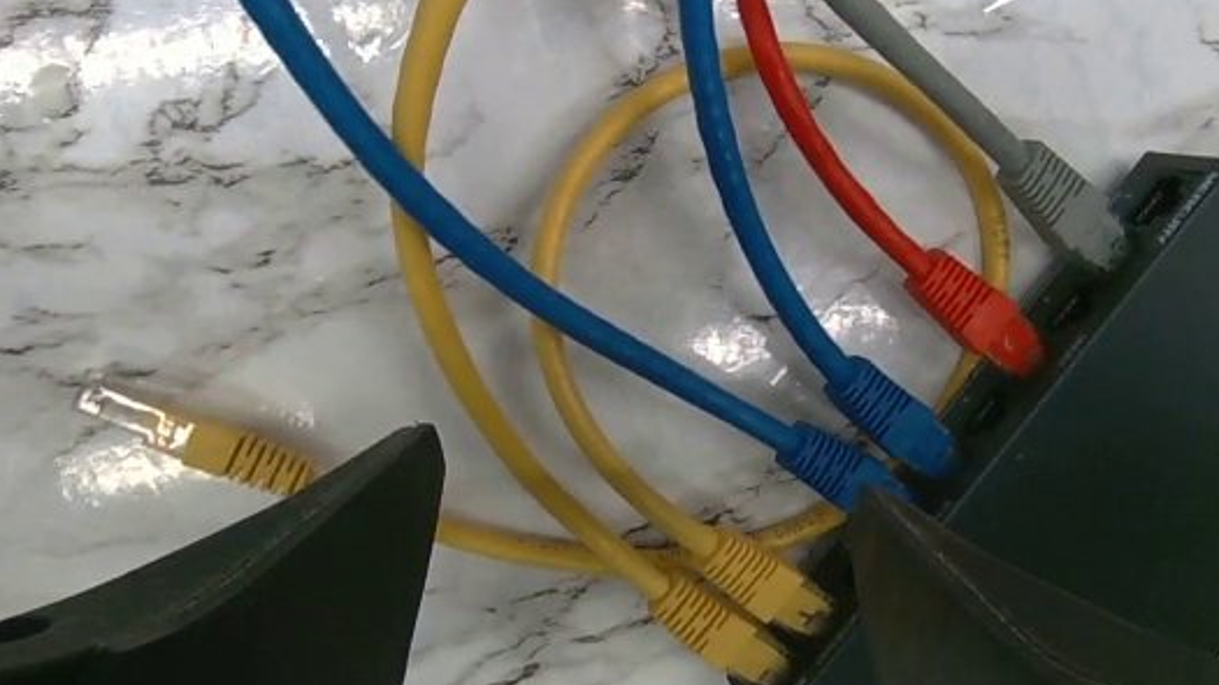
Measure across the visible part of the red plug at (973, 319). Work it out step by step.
True span ~ 1.4 cm
Endpoints: (957, 340), (998, 290)
Span in pixels = sqrt((998 - 957)**2 + (340 - 290)**2) = 65 px
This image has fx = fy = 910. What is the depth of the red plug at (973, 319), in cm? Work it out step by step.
Distance = focal length * true span / span in pixels = 910 * 1.4 / 65 = 19.6 cm
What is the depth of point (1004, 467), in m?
0.19
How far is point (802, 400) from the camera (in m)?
0.21
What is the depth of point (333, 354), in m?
0.18
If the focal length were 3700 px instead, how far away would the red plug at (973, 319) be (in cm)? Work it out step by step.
Distance = focal length * true span / span in pixels = 3700 * 1.4 / 65 = 79.7 cm
